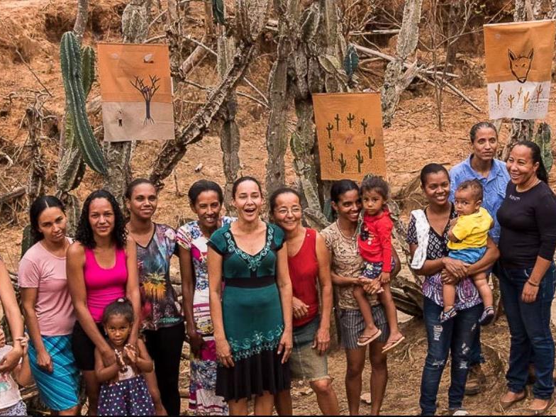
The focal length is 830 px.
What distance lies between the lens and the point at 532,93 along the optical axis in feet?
17.5

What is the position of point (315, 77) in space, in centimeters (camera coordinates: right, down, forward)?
(26, -90, 570)

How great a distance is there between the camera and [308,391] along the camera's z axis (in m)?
6.06

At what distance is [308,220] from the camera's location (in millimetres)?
5646

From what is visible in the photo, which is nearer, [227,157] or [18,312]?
[18,312]

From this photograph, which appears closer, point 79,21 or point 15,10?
point 79,21

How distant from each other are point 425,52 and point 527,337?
38.2ft

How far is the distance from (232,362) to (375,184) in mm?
1175

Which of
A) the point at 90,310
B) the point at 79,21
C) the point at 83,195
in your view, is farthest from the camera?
the point at 83,195

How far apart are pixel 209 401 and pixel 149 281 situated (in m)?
0.76

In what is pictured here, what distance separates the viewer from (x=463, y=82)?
589 inches

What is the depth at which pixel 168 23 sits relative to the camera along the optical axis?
6.00m

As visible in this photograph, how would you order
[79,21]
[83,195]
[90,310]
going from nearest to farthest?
[90,310]
[79,21]
[83,195]

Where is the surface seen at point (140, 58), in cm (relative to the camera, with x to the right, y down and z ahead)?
(-83, -90, 501)

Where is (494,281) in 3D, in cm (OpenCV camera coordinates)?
(168, 57, 641)

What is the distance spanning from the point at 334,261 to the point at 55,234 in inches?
57.2

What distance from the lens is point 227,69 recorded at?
5.77 metres

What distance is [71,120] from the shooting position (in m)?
5.08

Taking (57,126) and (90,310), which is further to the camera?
(57,126)

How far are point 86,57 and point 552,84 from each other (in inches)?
441

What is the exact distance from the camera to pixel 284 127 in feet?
19.3

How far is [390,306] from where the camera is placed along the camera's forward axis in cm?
447

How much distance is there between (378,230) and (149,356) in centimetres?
136
